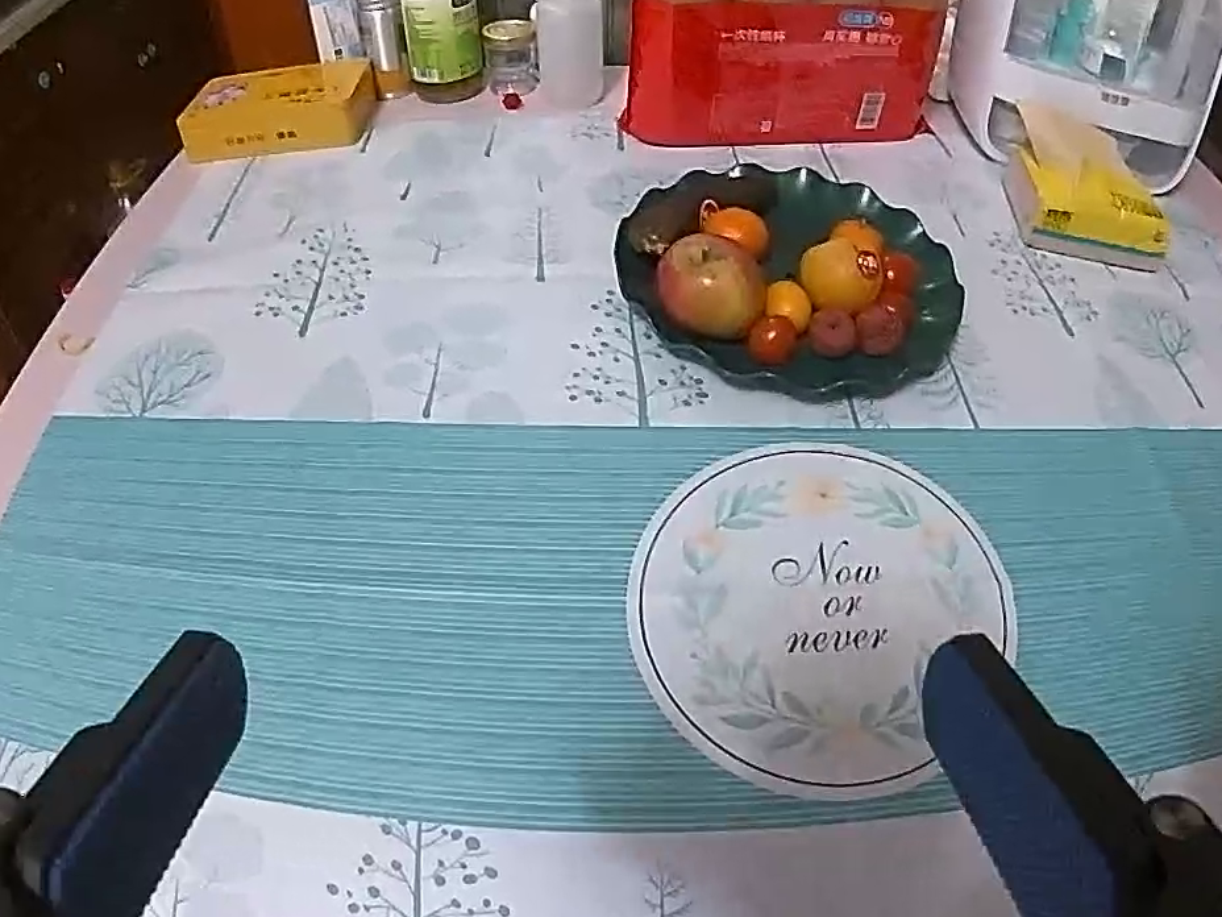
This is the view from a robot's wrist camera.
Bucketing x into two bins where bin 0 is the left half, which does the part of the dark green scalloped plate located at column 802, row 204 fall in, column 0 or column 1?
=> column 1
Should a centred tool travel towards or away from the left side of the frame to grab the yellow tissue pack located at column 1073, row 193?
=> away from
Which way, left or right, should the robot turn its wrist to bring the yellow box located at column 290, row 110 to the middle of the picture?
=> left
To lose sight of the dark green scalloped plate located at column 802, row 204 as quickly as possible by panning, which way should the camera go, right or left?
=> left
